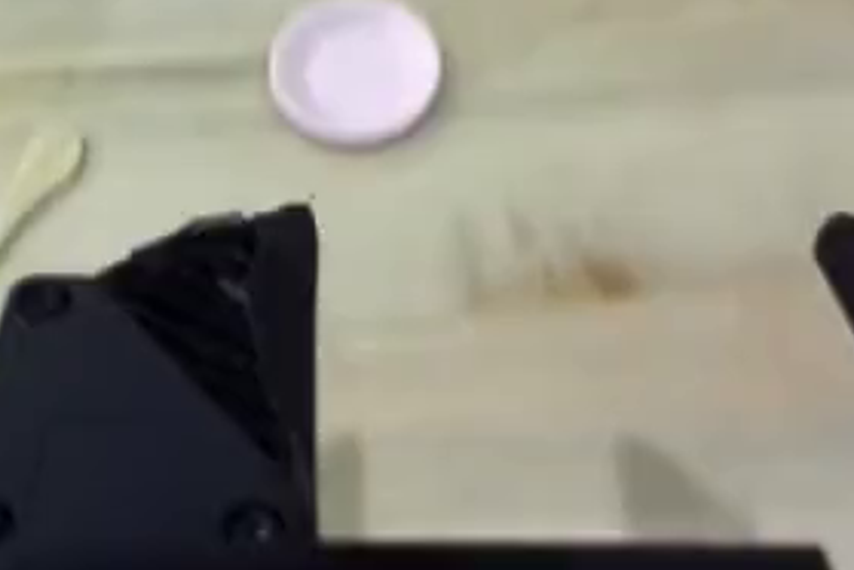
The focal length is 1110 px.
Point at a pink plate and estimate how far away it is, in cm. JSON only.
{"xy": [359, 56], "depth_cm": 52.3}
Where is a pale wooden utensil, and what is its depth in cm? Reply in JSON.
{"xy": [53, 160], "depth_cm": 51.5}
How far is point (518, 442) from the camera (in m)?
0.45
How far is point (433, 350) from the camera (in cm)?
46.7
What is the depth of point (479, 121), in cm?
51.2
